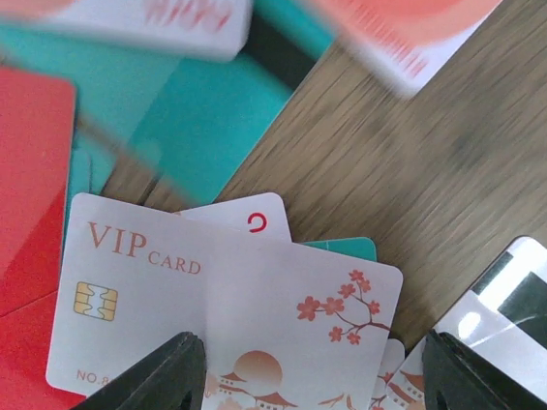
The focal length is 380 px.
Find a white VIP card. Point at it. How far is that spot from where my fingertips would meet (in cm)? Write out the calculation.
Where the fingertips would meet: at (314, 357), depth ≈ 9.5 cm
White VIP card: at (291, 318), depth ≈ 8.6 cm
Ahead = object depth - fingertip depth = 8.6 - 9.5 = -0.9 cm
Right of the fingertips ≈ -0.5 cm
Down from the fingertips ≈ -1.2 cm
Distance = √(ahead² + right² + down²) = √((-0.9)² + (-0.5)² + (-1.2)²) = 1.6 cm
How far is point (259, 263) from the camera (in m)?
0.08
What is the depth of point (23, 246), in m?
0.09
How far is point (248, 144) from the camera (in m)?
0.08
